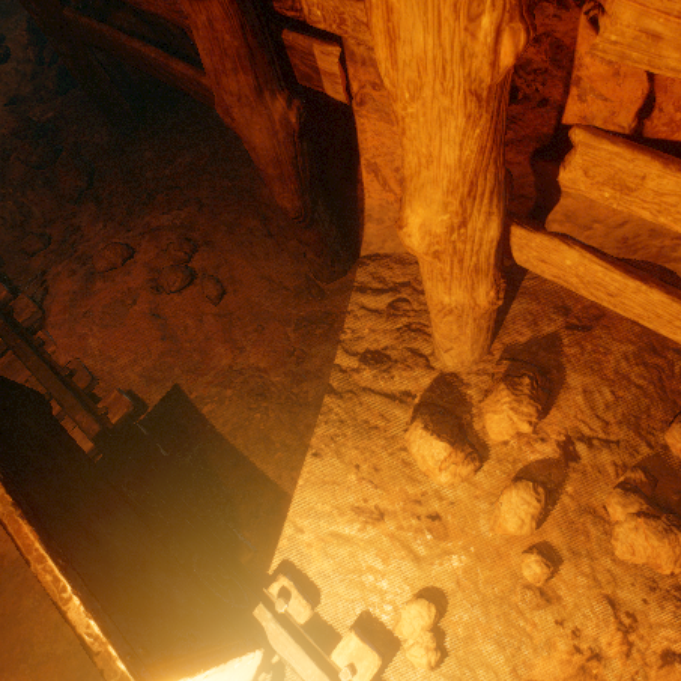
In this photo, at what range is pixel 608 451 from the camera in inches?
96.1

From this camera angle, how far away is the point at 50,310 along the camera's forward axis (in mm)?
3664

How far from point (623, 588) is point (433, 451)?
41.0 inches

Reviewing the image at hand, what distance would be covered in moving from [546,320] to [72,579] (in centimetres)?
243

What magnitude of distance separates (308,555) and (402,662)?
2.19 feet

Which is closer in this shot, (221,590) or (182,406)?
(221,590)

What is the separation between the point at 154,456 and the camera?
2.89m

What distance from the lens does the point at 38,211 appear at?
14.3 feet

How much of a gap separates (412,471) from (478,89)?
198 cm

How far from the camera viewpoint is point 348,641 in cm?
227

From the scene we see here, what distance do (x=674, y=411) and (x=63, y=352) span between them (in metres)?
3.78

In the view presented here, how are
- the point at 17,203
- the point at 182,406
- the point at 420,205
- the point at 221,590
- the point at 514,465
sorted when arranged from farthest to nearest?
the point at 17,203 → the point at 182,406 → the point at 514,465 → the point at 221,590 → the point at 420,205

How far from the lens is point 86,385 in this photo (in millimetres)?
3240

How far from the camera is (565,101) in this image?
6.51 feet

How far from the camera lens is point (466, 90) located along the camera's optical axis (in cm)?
122

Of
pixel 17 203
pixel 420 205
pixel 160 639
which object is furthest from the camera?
pixel 17 203

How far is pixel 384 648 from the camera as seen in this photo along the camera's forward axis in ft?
7.79

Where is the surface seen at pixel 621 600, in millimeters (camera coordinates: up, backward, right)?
(-1183, -2140, 1284)

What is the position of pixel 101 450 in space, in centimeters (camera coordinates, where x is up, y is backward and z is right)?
(-63, -288, -137)

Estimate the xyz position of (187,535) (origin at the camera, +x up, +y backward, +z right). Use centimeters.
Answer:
(-101, -256, -78)

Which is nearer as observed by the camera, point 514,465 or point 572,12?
point 572,12

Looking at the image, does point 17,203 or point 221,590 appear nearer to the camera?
point 221,590

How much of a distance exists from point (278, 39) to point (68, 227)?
9.82 feet
